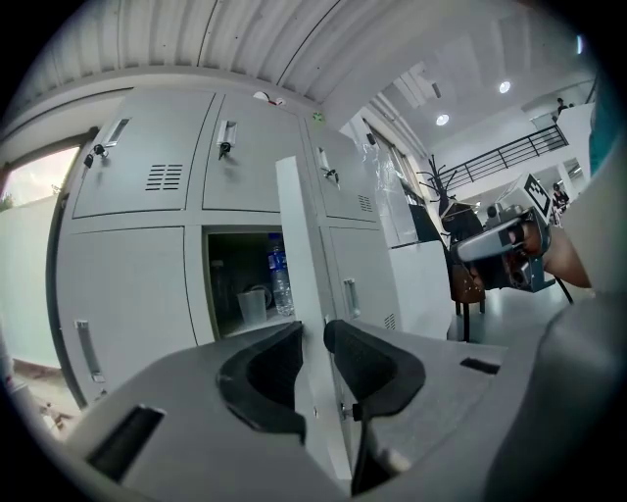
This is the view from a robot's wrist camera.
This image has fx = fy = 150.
Let me know the depth of point (397, 127). (Unit: cm) Somewhere near 339.7 centimetres.
Find the depth of point (388, 218). (Unit: cm) 66.2 centimetres from the camera.
Out of point (229, 177) and point (364, 116), which one is the farther away? Farther: point (364, 116)
Estimate, in the real 3D scene, the distance from point (364, 116) to point (397, 127). (Unit: cm) My estimate is 133.1 centimetres.
Depth comparison between point (248, 175) and point (356, 206): which is farther? Looks like point (356, 206).
How far does the camera sit from point (193, 235)? (Unit: cm) Point (193, 235) sits about 21.1 centimetres away.
Checking: how far is point (229, 177) from point (388, 218)? (Unit: cm) roughly 66.3 centimetres
